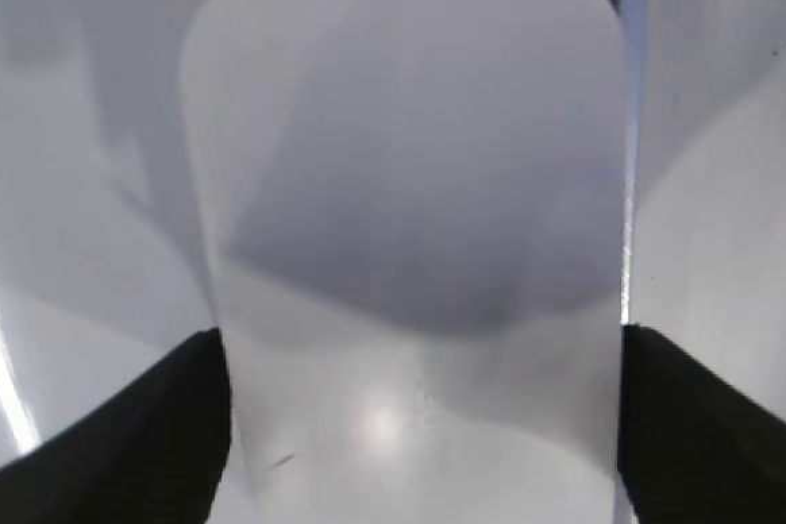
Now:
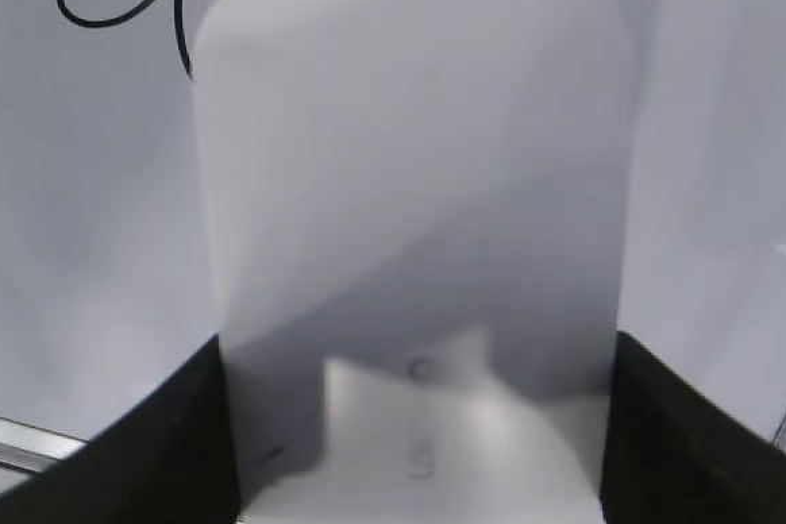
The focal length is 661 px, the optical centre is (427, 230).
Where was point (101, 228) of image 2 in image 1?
out of view
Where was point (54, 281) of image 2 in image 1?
out of view
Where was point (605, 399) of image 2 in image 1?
on the gripper
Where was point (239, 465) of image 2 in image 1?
on the gripper
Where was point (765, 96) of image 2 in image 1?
out of view
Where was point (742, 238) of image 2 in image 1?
out of view
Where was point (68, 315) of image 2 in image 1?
out of view
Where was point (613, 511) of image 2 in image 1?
on the gripper
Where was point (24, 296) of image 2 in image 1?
out of view
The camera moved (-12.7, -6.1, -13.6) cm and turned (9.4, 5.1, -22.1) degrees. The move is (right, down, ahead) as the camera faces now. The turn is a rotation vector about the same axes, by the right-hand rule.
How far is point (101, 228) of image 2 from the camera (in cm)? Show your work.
In image 1: out of view, so can't triangulate
Depth by eye: about 23.8 cm
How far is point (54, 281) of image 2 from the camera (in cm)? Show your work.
In image 1: out of view, so can't triangulate
Depth by eye: about 24.2 cm
